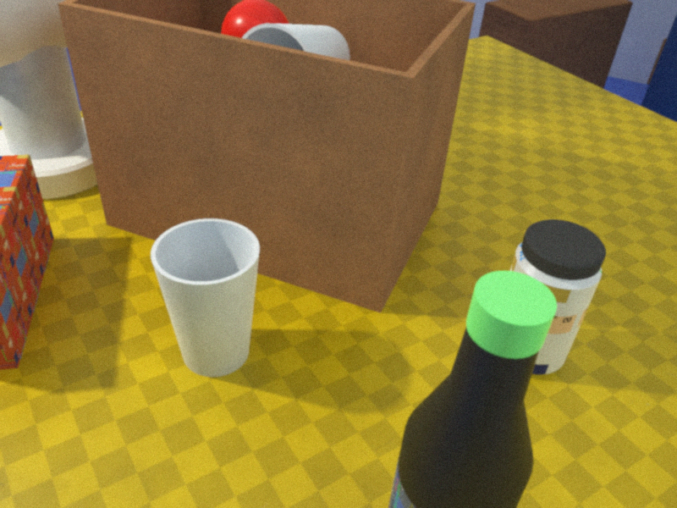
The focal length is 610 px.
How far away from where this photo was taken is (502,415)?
0.802ft

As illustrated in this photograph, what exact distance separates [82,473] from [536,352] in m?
0.325

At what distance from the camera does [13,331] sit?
0.473 metres

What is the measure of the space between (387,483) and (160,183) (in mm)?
331

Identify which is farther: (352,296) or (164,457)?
(352,296)

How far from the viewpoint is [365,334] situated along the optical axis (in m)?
0.527

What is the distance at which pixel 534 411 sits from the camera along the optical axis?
1.550 feet

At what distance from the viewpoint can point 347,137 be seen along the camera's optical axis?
458 millimetres

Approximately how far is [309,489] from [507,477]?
0.188 m

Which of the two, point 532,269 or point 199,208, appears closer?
point 532,269

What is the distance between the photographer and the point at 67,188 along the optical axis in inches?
25.76

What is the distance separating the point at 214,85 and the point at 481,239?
32.2 centimetres

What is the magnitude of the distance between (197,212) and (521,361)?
40.0cm

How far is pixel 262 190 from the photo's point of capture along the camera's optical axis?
0.520 m

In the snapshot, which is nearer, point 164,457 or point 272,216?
point 164,457

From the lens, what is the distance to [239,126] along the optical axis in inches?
19.33

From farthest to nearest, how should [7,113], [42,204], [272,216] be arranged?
[7,113] > [42,204] > [272,216]

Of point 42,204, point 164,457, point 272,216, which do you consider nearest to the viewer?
point 164,457

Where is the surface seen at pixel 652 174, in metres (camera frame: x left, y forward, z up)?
(-0.400, 0.776, 0.101)

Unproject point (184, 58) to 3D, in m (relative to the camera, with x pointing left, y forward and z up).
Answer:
(0.120, 0.474, 0.152)

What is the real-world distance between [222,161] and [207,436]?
0.739ft

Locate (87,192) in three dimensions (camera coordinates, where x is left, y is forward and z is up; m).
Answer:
(0.277, 0.672, 0.068)

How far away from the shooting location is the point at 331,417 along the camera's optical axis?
457mm
